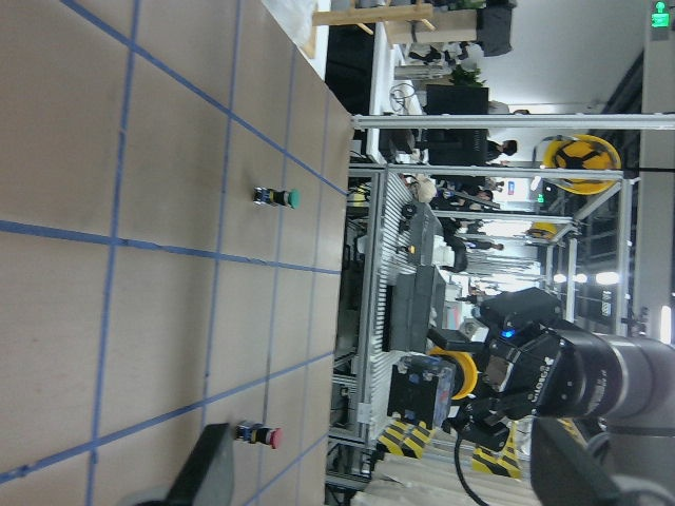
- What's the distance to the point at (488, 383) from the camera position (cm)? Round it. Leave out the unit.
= 41
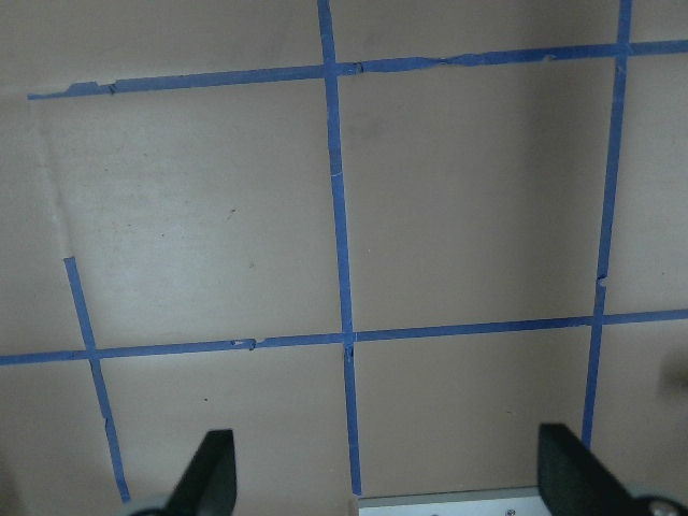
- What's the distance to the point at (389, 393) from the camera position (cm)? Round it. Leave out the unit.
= 49
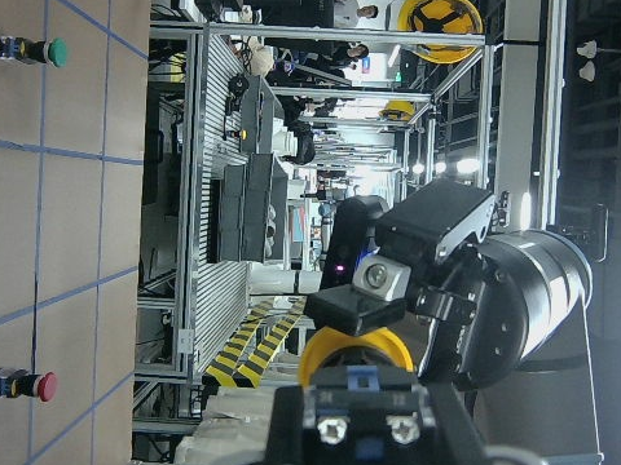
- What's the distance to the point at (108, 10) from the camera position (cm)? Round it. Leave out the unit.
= 108
